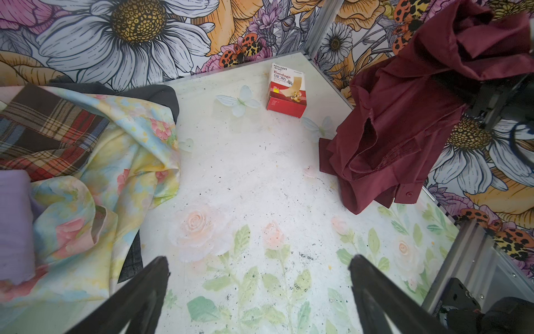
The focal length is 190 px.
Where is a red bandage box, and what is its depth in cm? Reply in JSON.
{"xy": [286, 99], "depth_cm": 49.7}
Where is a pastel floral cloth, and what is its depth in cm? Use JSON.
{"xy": [99, 216], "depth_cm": 21.5}
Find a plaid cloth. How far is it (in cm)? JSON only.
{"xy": [51, 132], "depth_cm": 26.4}
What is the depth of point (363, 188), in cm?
39.1
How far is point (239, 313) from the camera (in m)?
0.306
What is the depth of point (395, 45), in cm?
53.1
